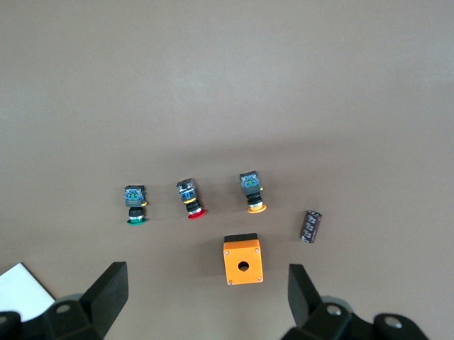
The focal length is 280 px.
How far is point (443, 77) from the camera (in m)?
0.51
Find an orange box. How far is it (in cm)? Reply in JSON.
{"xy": [242, 248], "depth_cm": 53.2}
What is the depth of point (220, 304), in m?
0.63
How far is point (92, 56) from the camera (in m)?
0.51
